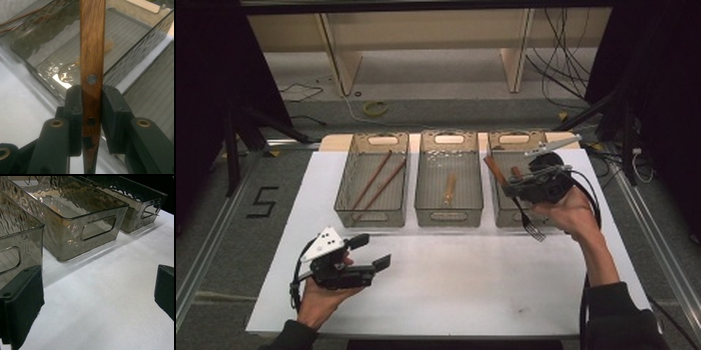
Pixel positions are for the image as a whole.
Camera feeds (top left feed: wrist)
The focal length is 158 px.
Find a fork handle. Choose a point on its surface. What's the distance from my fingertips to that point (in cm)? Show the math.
Where the fingertips would meet: pixel (89, 99), depth ~ 11.2 cm
Fork handle: pixel (92, 54), depth ~ 8.5 cm
Ahead = object depth - fingertip depth = 8.5 - 11.2 = -2.7 cm
Right of the fingertips ~ -0.1 cm
Down from the fingertips ~ -2.6 cm
Distance = sqrt(ahead**2 + right**2 + down**2) = sqrt((-2.7)**2 + (-0.1)**2 + (-2.6)**2) = 3.7 cm
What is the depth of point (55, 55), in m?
0.332
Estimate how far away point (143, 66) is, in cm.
29.2
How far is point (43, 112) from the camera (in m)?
0.275
